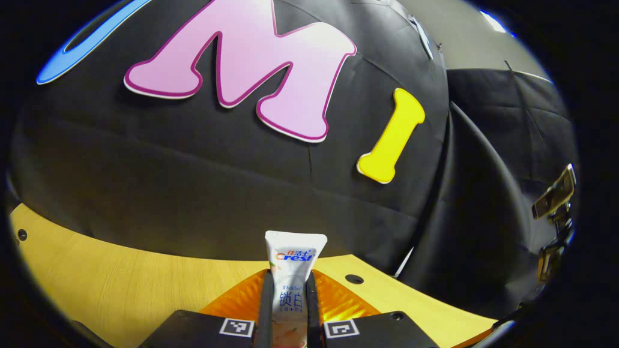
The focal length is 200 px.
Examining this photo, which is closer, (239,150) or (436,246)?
(239,150)

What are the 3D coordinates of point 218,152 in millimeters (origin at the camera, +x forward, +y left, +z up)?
(267, 136, 39)

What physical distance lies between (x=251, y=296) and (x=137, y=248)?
35.6 cm

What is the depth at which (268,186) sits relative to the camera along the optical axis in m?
0.334

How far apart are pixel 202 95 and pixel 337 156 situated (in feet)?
0.942

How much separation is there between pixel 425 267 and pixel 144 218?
88.9 centimetres

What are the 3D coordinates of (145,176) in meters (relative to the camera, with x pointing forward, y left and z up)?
(0.210, 0.243, 0.001)

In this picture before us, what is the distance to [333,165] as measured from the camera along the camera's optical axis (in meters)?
0.402

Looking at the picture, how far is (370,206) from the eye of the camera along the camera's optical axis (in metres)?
0.522

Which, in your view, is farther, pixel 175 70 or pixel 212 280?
pixel 212 280

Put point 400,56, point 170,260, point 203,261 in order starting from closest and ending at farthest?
point 170,260, point 203,261, point 400,56

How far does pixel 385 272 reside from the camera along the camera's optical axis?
2.215ft

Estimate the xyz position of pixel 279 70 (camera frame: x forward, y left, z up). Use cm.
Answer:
(27.1, 4.5, 19.4)

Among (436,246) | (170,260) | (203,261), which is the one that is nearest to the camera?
(170,260)

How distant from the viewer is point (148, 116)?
18.5cm

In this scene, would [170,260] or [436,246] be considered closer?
[170,260]

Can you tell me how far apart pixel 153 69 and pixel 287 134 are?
25.1cm

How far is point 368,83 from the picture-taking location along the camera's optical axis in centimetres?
38.9

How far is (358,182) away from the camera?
1.519ft

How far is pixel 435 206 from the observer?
63.3 centimetres

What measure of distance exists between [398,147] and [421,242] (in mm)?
442

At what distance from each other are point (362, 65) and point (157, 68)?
15.88 inches

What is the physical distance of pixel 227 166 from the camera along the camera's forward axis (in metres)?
0.282
